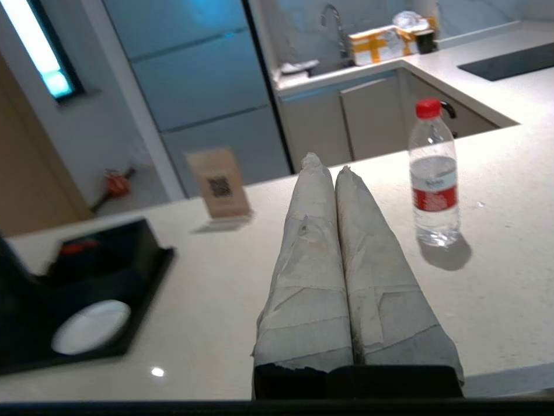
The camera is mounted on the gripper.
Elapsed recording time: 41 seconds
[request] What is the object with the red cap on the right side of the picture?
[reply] A clear plastic bottle
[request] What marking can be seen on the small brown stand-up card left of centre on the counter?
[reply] It has a dark, square QR code printed on it.
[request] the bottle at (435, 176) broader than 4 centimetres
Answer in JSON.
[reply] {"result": true}
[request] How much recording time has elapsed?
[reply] The elapsed recording time is 41 seconds.
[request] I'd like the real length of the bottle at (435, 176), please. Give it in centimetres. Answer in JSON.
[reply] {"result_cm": 21.5}
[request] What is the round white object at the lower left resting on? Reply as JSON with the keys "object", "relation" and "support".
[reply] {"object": "round white object", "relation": "on", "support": "black tray"}
